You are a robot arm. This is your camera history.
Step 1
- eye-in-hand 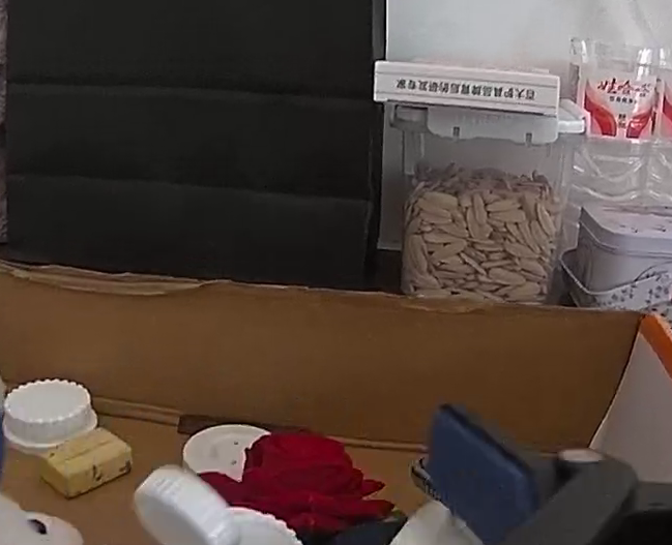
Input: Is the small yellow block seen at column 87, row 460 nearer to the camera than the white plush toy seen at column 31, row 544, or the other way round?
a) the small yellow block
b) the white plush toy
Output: b
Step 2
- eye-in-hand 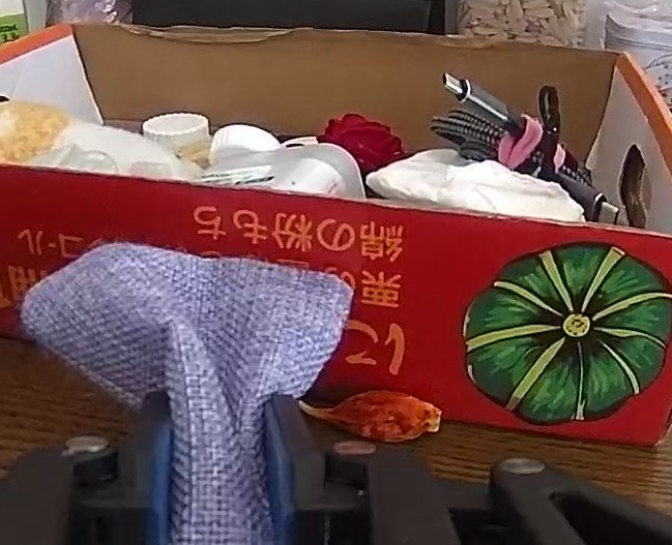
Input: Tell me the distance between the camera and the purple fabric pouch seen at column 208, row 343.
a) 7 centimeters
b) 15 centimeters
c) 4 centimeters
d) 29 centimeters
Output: b
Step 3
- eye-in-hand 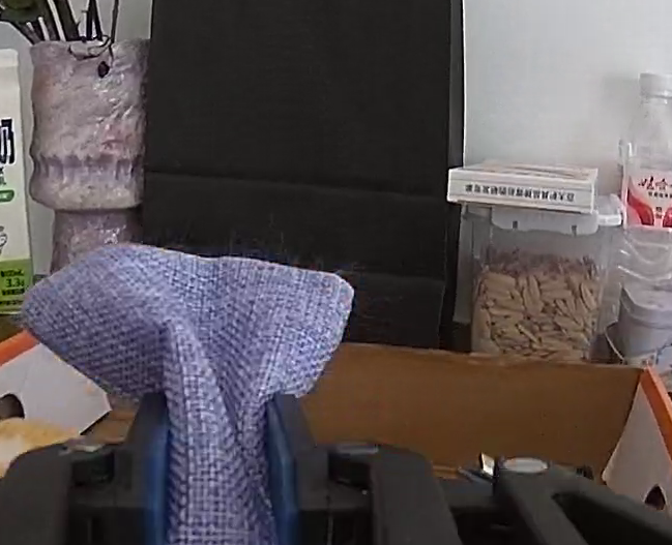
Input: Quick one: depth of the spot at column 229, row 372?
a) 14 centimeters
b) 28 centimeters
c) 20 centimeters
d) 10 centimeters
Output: a
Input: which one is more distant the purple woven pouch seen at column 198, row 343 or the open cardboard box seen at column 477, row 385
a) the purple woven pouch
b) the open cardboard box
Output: b
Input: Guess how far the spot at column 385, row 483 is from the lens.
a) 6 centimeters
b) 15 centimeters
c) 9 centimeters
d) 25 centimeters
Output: c
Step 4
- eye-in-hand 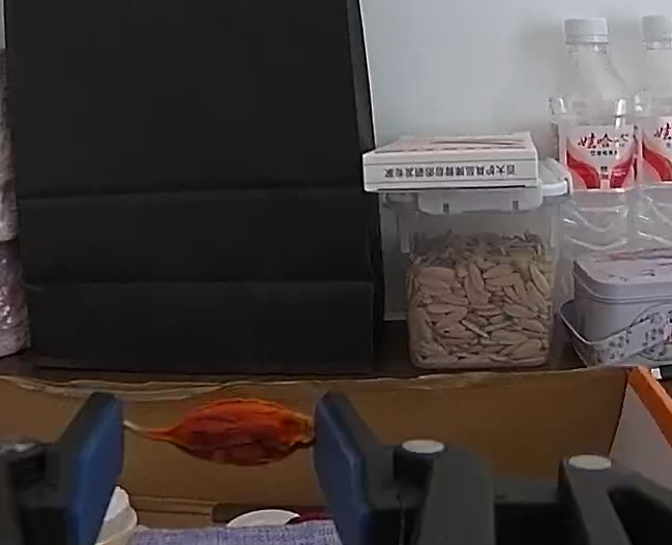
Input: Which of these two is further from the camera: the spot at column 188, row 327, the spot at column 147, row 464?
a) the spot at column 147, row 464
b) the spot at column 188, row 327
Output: b
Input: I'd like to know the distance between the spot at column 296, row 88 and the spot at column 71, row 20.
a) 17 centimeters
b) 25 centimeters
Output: a
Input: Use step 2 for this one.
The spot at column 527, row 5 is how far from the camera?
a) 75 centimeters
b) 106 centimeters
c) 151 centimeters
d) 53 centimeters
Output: d
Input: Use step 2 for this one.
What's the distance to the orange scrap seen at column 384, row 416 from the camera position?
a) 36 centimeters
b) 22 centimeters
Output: b
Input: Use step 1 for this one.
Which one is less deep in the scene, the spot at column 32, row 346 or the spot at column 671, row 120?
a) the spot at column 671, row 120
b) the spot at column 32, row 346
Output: b
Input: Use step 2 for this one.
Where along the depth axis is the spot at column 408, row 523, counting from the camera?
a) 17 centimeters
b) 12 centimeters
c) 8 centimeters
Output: c
